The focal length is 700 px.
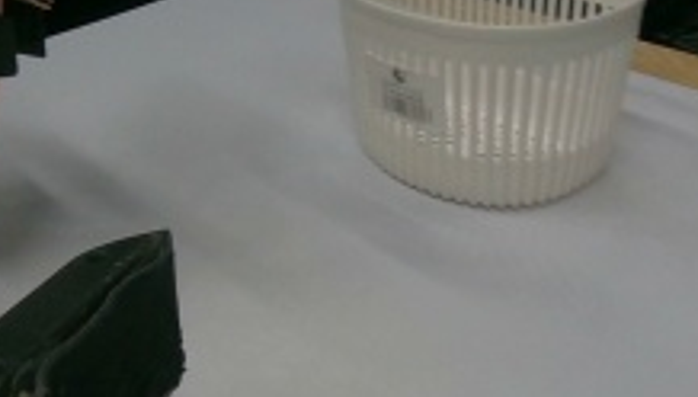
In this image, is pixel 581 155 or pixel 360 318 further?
pixel 581 155

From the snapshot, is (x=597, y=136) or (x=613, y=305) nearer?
(x=613, y=305)

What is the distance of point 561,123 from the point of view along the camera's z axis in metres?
0.327

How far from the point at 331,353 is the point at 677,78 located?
14.01 inches

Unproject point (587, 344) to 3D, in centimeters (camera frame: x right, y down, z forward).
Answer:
(9.9, 6.0, 27.9)

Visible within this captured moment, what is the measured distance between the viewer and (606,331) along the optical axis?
0.933 feet

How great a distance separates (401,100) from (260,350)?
137 millimetres

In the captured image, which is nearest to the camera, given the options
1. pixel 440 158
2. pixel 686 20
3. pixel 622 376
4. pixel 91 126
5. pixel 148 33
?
pixel 622 376

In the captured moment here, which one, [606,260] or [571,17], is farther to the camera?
[571,17]

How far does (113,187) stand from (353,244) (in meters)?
0.151

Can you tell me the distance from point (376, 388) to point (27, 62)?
42.3 cm

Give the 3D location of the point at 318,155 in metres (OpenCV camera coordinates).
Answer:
(-0.017, -0.025, 0.416)

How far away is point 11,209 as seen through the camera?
15.54 inches

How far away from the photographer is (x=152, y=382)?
8.3cm

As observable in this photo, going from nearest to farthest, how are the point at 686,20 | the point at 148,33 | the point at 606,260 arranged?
the point at 606,260 → the point at 148,33 → the point at 686,20

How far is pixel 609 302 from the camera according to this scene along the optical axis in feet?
0.974

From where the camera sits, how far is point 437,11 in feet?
1.432

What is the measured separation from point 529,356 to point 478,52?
132 mm

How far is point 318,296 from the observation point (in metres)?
0.317

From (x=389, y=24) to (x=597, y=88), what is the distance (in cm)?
10.2

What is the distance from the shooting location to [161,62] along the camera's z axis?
0.539 m

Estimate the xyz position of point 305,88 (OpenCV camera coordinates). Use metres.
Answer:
(-0.029, -0.076, 0.487)

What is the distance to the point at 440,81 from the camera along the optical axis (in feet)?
1.052
